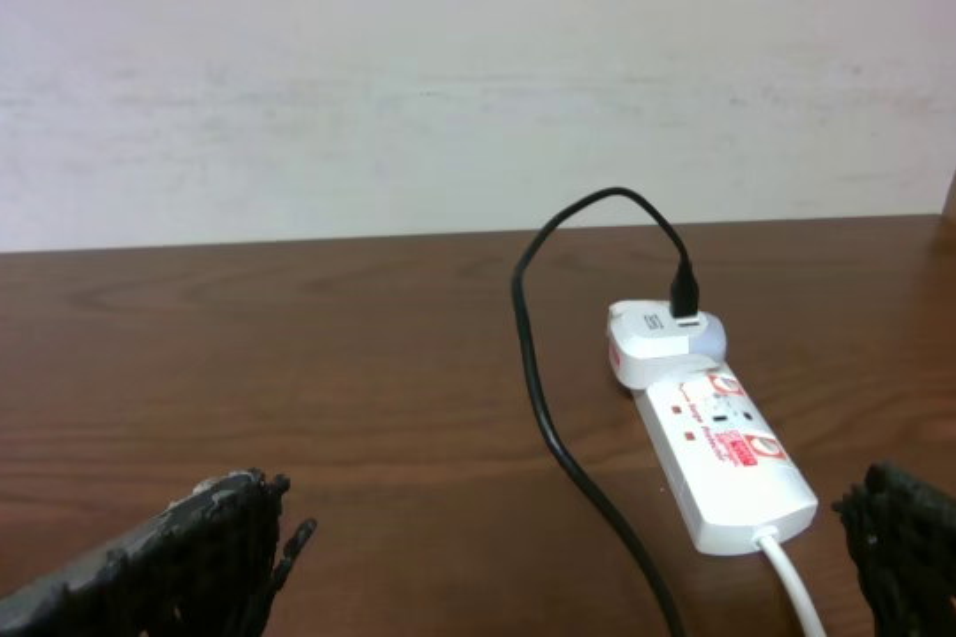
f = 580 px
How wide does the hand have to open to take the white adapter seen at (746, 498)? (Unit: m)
0.062 m
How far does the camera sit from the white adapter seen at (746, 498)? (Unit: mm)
273 mm from the camera.
